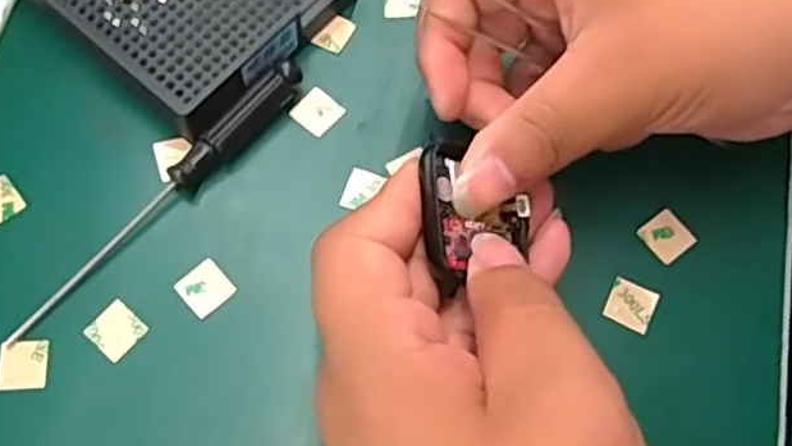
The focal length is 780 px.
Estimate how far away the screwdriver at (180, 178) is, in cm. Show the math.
Edge pixels: (6, 347), (294, 60)
Real size across the line of sight ≈ 13.9 cm
Size in the image = sqrt((294 - 6)^2 + (347 - 60)^2) = 407 px
Depth = focal length * real size / size in the image = 780 * 13.9 / 407 = 26.6 cm
